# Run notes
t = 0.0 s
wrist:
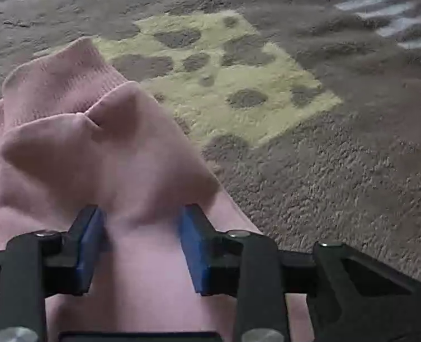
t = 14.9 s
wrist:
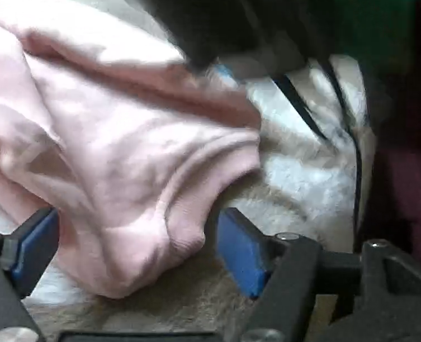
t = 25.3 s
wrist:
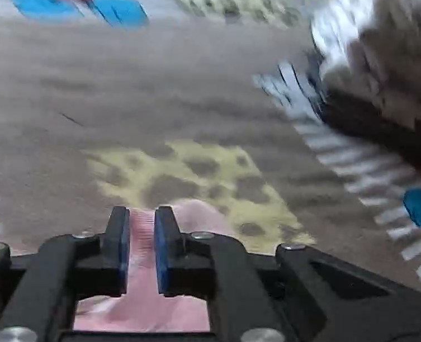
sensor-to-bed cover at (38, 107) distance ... 33cm
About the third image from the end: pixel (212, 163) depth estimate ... 19cm
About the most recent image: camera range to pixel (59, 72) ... 38cm
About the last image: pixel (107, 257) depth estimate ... 10cm
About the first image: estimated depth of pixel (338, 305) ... 7cm
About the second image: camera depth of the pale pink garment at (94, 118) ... 23cm
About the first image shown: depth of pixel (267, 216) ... 17cm
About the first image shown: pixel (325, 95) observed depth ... 22cm
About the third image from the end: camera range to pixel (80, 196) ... 14cm
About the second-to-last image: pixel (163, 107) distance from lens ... 27cm
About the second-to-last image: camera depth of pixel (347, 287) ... 9cm
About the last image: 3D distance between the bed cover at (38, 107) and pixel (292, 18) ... 53cm
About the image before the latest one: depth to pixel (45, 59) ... 26cm
